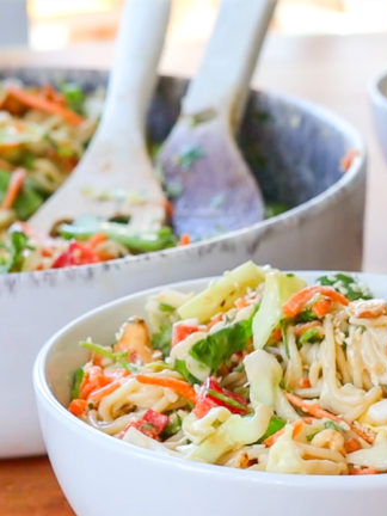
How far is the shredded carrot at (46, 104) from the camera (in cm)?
121.6
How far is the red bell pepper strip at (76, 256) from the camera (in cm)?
98.7
